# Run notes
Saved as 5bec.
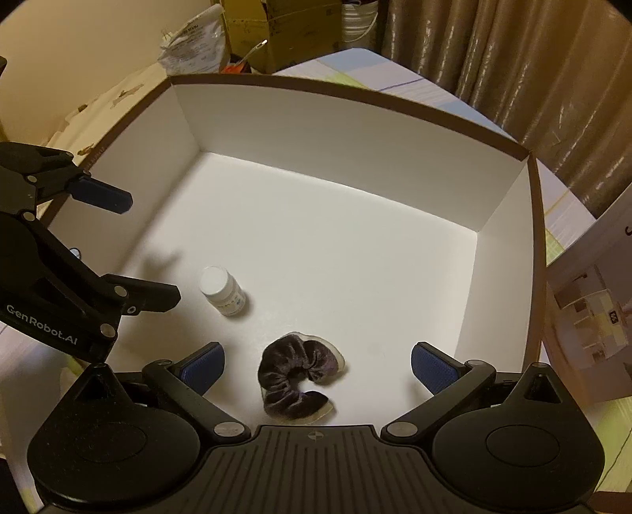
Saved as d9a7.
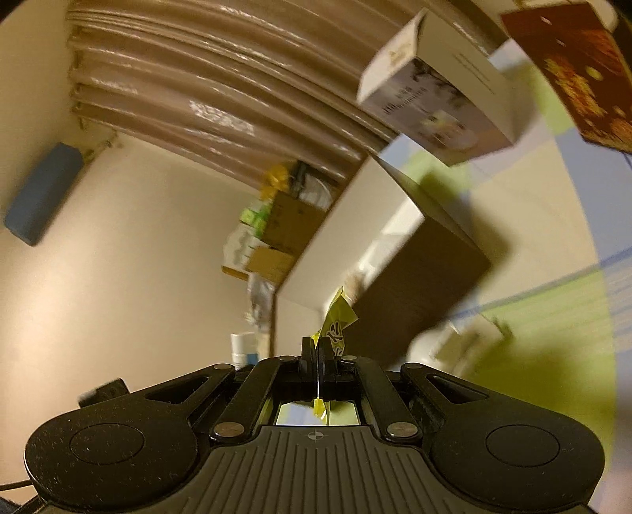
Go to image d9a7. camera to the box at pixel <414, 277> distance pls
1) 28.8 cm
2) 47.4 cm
1
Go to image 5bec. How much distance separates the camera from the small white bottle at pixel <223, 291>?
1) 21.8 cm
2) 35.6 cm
1
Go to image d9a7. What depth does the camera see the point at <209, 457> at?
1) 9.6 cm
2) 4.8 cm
2
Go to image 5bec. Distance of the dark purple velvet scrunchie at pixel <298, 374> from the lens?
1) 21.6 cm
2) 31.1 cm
1
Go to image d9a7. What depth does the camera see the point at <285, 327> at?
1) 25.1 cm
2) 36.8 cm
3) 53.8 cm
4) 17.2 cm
3
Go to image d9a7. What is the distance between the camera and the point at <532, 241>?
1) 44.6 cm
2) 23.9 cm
2
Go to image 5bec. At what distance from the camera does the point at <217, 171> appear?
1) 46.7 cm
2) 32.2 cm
2
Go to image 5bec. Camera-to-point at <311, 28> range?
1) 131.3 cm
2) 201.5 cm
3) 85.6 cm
3
